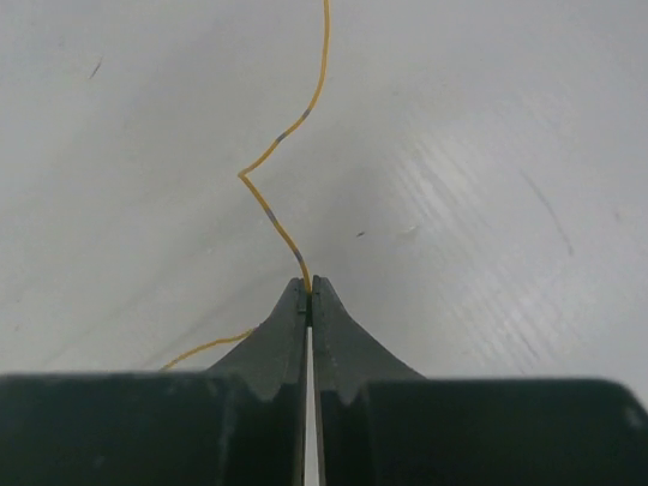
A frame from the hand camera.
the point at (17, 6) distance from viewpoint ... 28.5 cm
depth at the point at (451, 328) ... 26.4 cm
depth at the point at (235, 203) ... 27.3 cm
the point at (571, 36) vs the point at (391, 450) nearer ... the point at (391, 450)
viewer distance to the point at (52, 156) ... 28.3 cm
